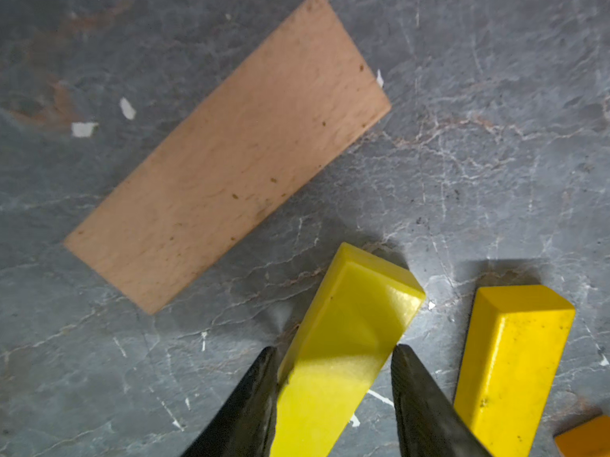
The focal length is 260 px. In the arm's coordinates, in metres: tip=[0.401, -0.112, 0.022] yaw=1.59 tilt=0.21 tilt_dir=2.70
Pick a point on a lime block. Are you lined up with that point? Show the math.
Lime block: at (347, 312)
Going straight down, the gripper lands at: (335, 363)
Offset right in the image ≈ 0.003 m
Offset up in the image ≈ 0.026 m
Image right, in the arm's axes = (cos(yaw), sin(yaw)) = (cos(1.59), sin(1.59)) = (-0.019, 1.000)
Image up, in the arm's axes = (-sin(yaw), cos(yaw)) = (-1.000, -0.019)
Move = offset right × image right + offset up × image up = 0.003 × (-0.019, 1.000) + 0.026 × (-1.000, -0.019) = (-0.026, 0.003) m
New position = tip + move = (0.401, -0.112) + (-0.026, 0.003) = (0.375, -0.109) m
Length of the move = √((-0.026)² + 0.003²) = 0.026 m
Lined up (within 0.02 m)? 0.026 ≥ 0.02, so no
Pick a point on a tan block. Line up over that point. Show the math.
Tan block: at (228, 152)
Going straight down, the gripper lands at: (335, 363)
Offset right in the image ≈ -0.028 m
Offset up in the image ≈ 0.071 m
Image right, in the arm's axes = (cos(yaw), sin(yaw)) = (cos(1.59), sin(1.59)) = (-0.019, 1.000)
Image up, in the arm's axes = (-sin(yaw), cos(yaw)) = (-1.000, -0.019)
Move = offset right × image right + offset up × image up = -0.028 × (-0.019, 1.000) + 0.071 × (-1.000, -0.019) = (-0.070, -0.029) m
New position = tip + move = (0.401, -0.112) + (-0.070, -0.029) = (0.331, -0.141) m
Length of the move = √((-0.070)² + (-0.029)²) = 0.076 m
Lined up to begin with (within 0.02 m)? 0.076 ≥ 0.02, so no
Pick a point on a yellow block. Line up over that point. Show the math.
Yellow block: at (511, 356)
Going straight down, the gripper lands at: (335, 363)
Offset right in the image ≈ 0.062 m
Offset up in the image ≈ 0.003 m
Image right, in the arm's axes = (cos(yaw), sin(yaw)) = (cos(1.59), sin(1.59)) = (-0.019, 1.000)
Image up, in the arm's axes = (-sin(yaw), cos(yaw)) = (-1.000, -0.019)
Move = offset right × image right + offset up × image up = 0.062 × (-0.019, 1.000) + 0.003 × (-1.000, -0.019) = (-0.004, 0.062) m
New position = tip + move = (0.401, -0.112) + (-0.004, 0.062) = (0.397, -0.050) m
Length of the move = √((-0.004)² + 0.062²) = 0.062 m
Lined up to begin with (within 0.02 m)? 0.062 ≥ 0.02, so no
